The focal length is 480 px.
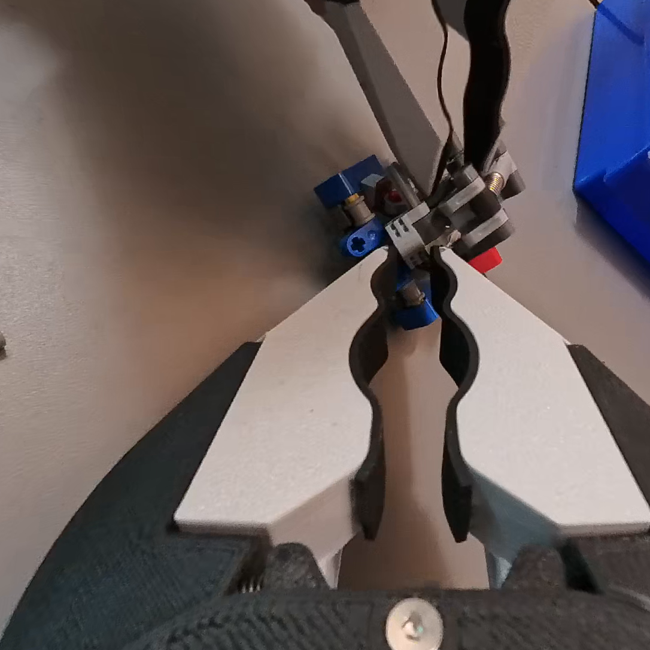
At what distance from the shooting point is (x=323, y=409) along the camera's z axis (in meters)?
0.08

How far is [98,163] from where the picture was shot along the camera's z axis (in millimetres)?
145

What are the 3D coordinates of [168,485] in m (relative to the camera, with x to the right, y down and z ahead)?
(-0.021, 0.022, 0.075)

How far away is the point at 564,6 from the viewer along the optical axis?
352mm

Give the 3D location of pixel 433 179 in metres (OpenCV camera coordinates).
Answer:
(0.035, -0.046, 0.143)

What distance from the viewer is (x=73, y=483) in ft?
0.40

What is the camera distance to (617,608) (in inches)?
1.91

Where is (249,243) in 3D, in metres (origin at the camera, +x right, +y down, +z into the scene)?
(-0.022, -0.027, 0.158)

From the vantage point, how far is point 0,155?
0.14 metres

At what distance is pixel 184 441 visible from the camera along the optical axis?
0.266 ft

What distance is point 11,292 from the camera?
12.7 centimetres

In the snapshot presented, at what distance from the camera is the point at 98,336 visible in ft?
0.43
